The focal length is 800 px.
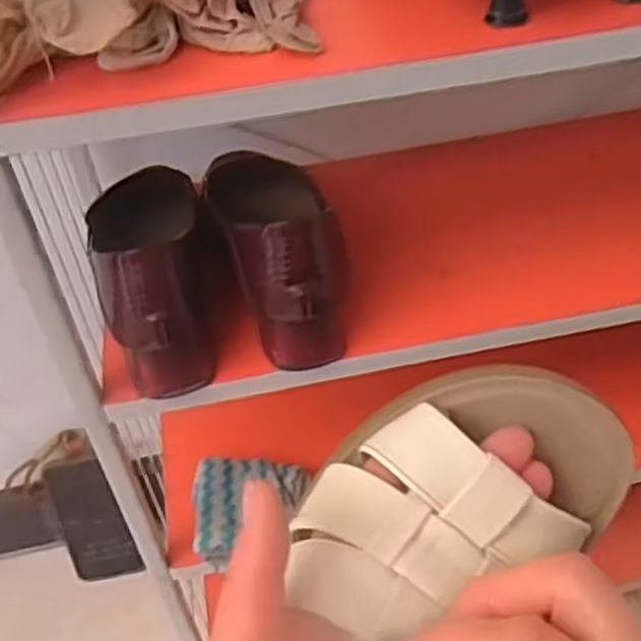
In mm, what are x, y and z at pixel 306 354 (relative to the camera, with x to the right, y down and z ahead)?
(-9, 21, 496)

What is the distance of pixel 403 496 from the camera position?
0.922ft

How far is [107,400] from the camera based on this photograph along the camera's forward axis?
503 millimetres

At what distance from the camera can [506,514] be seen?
0.281 m

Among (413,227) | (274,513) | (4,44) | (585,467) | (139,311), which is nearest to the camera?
(274,513)

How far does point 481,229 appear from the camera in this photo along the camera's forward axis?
600mm

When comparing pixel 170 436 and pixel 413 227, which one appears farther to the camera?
pixel 170 436

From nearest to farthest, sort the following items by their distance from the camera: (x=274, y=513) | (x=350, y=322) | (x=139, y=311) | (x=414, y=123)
1. (x=274, y=513)
2. (x=139, y=311)
3. (x=350, y=322)
4. (x=414, y=123)

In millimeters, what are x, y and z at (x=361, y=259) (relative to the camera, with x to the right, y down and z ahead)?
(29, -44, 579)

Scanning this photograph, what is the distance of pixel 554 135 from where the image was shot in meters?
0.707

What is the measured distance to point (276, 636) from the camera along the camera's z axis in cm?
23.7

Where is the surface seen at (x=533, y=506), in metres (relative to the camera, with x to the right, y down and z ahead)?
(0.075, 0.065, 0.282)

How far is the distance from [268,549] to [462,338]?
316mm

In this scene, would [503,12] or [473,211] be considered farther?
[473,211]

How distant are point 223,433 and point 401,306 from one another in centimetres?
24.0

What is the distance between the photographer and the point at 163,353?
47.7 centimetres

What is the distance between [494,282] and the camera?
559 millimetres

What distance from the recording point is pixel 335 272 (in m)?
0.491

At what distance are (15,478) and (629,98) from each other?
0.726m

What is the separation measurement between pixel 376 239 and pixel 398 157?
0.435 ft

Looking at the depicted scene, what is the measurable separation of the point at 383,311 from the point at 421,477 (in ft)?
0.880

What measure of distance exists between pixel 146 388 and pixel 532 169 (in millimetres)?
374
